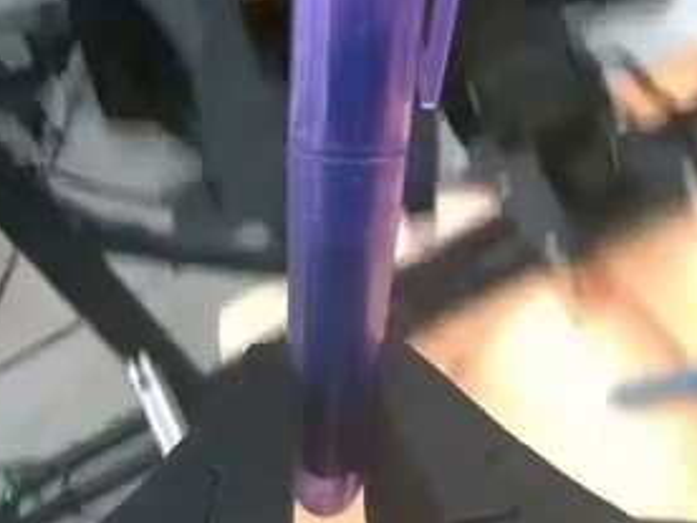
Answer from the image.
1. Estimate the camera's range to the point at (238, 26).
About 14.4 centimeters.
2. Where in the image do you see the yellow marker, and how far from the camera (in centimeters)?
I can't see the yellow marker here.
3. Point to a purple marker.
(349, 157)
